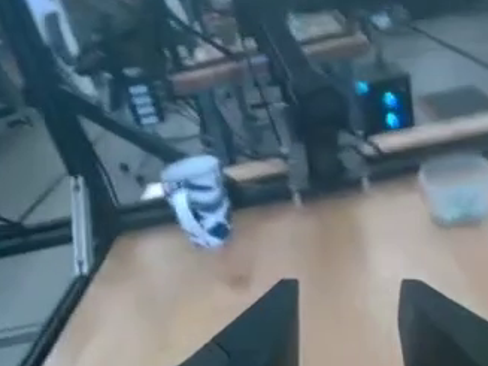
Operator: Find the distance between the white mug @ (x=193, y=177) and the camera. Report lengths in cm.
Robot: 64.0
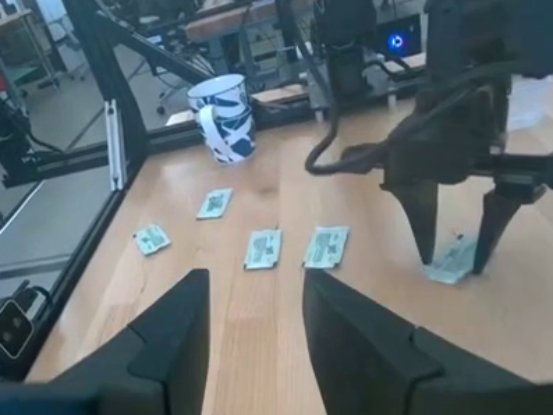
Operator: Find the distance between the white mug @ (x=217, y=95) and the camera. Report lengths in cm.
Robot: 60.9
